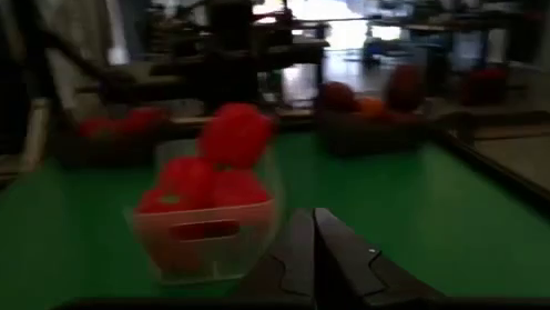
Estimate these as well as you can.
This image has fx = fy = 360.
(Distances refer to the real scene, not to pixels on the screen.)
- Estimate the distance that separates the point at <222, 225> and the point at <142, 145>. Use a full sentence.
- The actual distance between the point at <222, 225> and the point at <142, 145> is close to 347 mm.
- Is the point at <135, 33> out past 8800 mm from the camera? (Y/N)
- N.
- Which object, the point at <497, 263> or the point at <542, 173>, has more distance to the camera? Use a full sentence.
- Between the point at <542, 173> and the point at <497, 263>, the one that lies farther from the camera is the point at <542, 173>.
